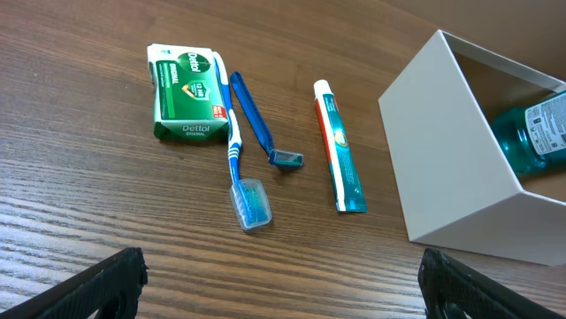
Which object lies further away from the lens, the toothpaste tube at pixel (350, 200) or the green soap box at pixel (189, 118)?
the toothpaste tube
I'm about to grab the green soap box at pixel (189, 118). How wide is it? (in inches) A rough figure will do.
~2 inches
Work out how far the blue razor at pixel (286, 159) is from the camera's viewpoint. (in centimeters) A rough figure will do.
~25 centimeters
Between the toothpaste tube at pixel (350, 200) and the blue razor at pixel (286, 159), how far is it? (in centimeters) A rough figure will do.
~7 centimeters
